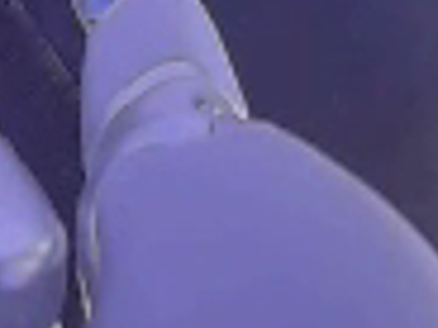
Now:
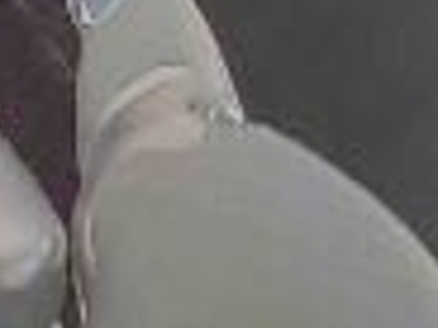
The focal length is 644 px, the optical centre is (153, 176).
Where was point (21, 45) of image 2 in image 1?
[19, 45]
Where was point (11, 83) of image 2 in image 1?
[10, 83]
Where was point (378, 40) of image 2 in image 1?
[373, 42]
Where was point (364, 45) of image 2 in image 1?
[359, 46]
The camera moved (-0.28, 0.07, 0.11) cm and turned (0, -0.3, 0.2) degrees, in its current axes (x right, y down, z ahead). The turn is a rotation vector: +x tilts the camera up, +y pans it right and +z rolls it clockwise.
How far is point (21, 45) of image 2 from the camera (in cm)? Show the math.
Same point in image 1: (19, 45)
Lens distortion: too large to triangulate
Depth: about 106.2 cm
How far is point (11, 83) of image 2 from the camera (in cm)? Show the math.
Same point in image 1: (10, 83)
Lens distortion: too large to triangulate
Depth: about 103.0 cm
